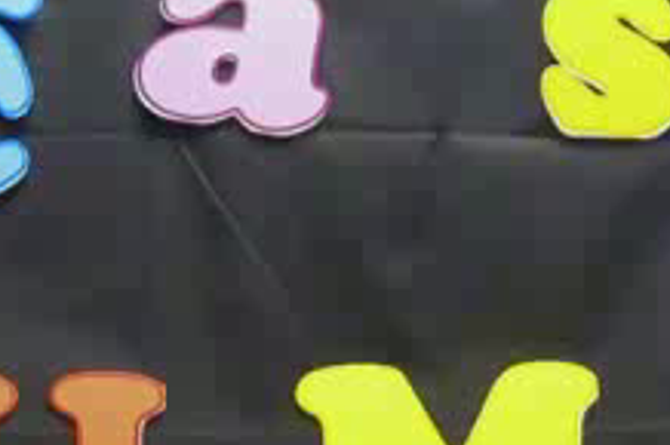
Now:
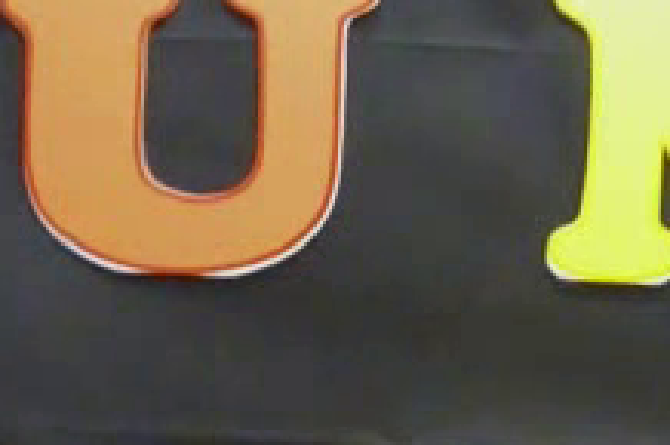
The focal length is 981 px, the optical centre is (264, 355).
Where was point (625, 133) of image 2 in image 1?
out of view
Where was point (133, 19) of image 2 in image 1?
out of view
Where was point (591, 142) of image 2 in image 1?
out of view
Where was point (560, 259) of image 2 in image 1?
out of view
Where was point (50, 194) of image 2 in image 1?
out of view
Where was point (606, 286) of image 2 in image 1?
out of view
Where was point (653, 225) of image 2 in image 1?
out of view
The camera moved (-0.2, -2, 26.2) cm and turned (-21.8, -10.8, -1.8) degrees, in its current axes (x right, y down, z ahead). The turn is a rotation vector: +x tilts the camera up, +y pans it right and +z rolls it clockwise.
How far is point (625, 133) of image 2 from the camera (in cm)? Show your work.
Same point in image 1: out of view, so can't triangulate
Depth ≈ 73.2 cm
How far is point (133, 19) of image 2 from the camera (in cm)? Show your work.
Same point in image 1: out of view, so can't triangulate
Depth ≈ 76.3 cm
